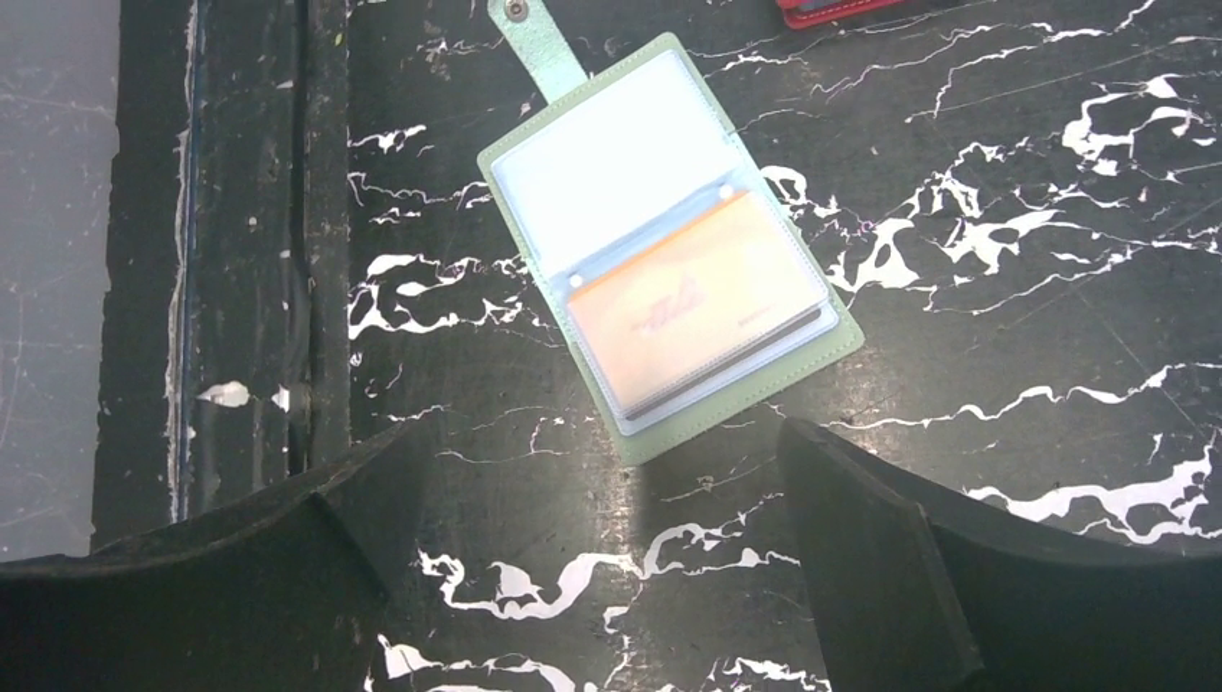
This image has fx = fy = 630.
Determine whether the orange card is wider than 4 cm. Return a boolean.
true
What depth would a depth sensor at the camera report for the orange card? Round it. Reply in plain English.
I'd estimate 24 cm.
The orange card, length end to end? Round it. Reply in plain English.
Best guess, 9 cm.
